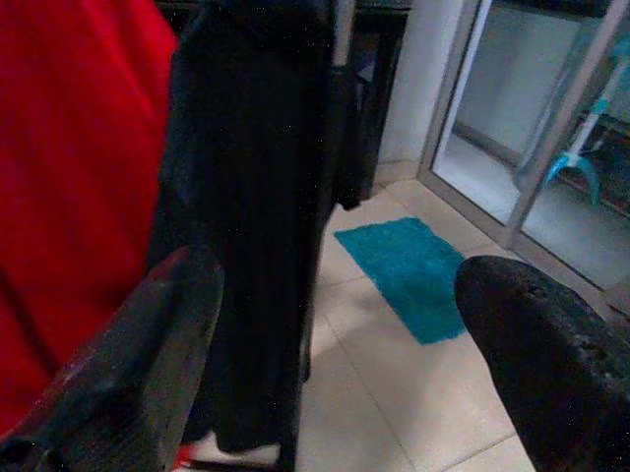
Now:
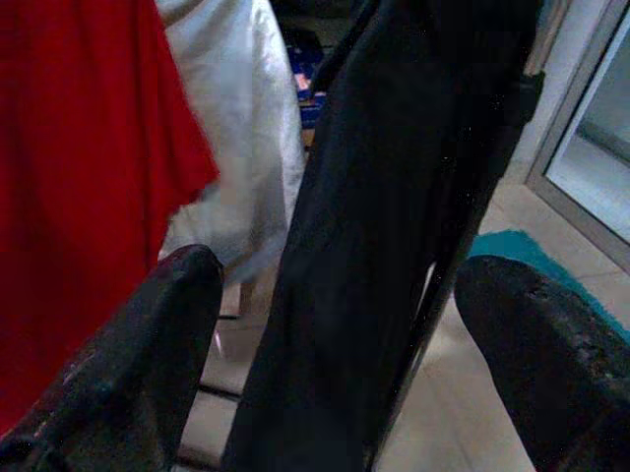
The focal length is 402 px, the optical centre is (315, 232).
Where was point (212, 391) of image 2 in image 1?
hidden
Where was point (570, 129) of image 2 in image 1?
[445, 131]
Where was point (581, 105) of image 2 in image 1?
[450, 109]
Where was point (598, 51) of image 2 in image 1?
[455, 65]
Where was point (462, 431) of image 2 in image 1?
[373, 385]
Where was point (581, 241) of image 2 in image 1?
[462, 221]
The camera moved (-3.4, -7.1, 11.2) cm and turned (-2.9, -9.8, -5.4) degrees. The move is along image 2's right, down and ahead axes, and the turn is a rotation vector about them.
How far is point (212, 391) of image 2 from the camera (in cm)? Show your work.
In image 1: hidden, so can't triangulate
Estimated depth ≈ 85.9 cm
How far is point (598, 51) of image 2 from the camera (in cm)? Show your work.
In image 1: (455, 65)
Lens distortion: small
Without the rotation = (455, 65) rotated by (2.9, 9.8, 5.4) degrees = (561, 44)
Disparity in x = 561 - 598 = -37 px
Pixels from centre = 561 - 315 = 246 px
Depth = (focal length × move right - pixels from centre × move ahead) / disparity = (402 × (-3.4) - 246 × 11.2) / (-37) = (-1366.8 - 2755.2) / (-37) = -4122 / (-37) = 111.4 cm
